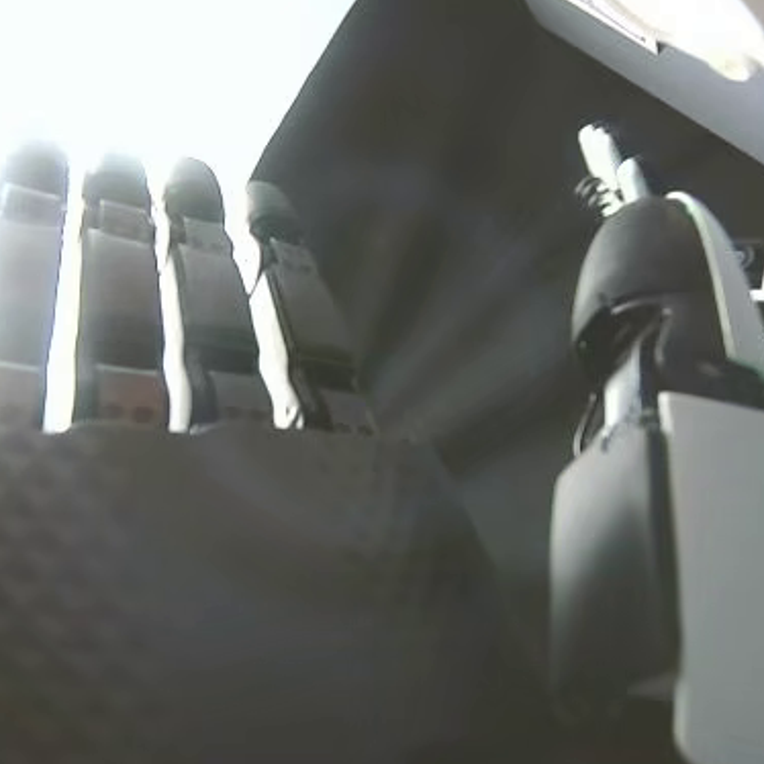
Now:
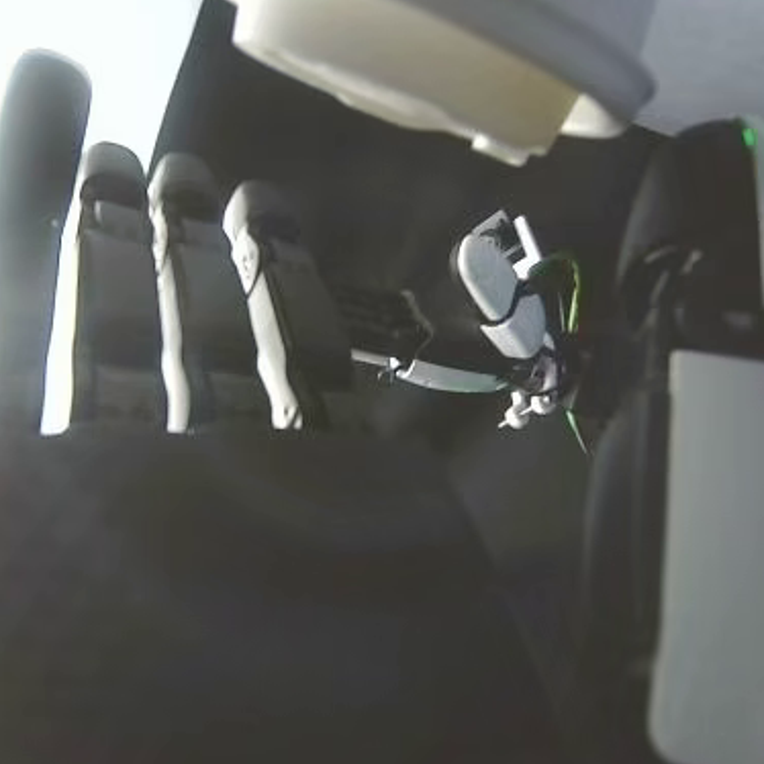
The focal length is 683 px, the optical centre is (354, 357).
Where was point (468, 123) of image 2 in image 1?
out of view
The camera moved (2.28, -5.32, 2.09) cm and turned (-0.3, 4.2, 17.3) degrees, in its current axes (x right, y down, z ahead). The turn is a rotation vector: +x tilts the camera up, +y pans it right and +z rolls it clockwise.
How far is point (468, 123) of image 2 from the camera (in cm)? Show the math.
Match in image 1: out of view, so can't triangulate
Depth by eye ≈ 11.9 cm
